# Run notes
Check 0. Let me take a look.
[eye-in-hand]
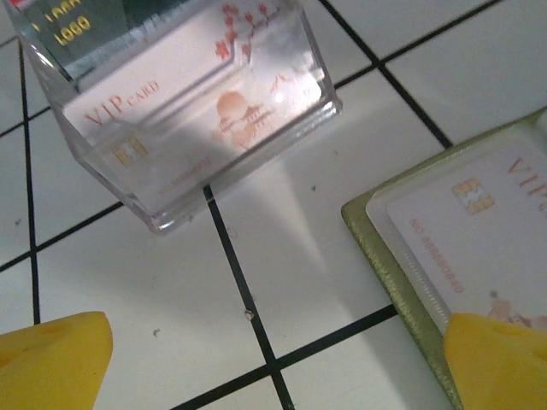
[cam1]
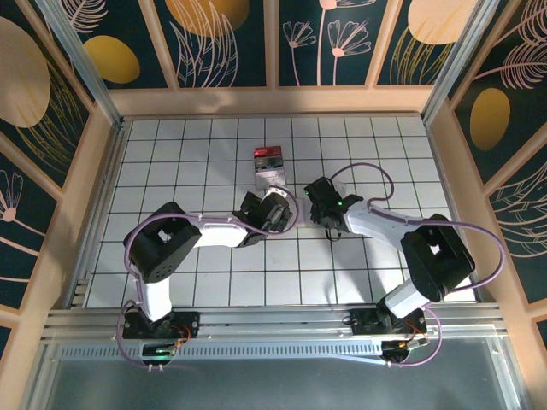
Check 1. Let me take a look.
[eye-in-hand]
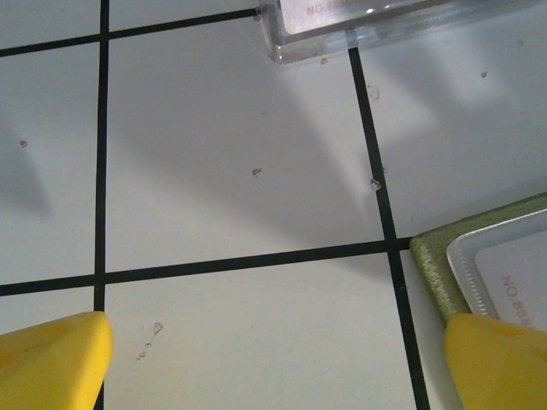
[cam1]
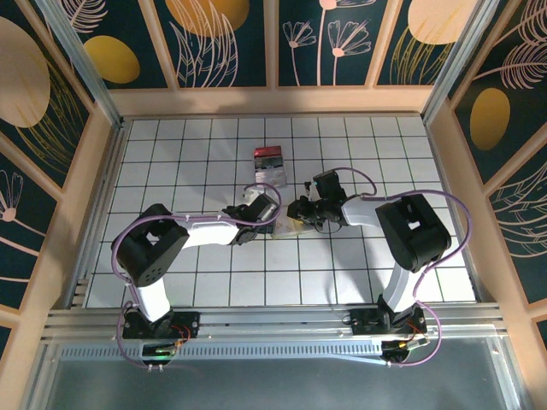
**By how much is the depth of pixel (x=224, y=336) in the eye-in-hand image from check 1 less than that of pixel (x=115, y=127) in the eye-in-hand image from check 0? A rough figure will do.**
2 cm

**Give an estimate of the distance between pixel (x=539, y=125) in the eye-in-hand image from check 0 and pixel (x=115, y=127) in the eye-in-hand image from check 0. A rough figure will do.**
roughly 16 cm

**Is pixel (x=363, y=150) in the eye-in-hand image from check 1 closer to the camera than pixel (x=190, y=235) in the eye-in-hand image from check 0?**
yep

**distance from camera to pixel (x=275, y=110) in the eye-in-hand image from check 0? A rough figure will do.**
roughly 15 cm

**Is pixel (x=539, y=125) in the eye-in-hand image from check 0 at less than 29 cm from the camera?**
yep

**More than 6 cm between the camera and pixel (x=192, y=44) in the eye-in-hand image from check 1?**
yep

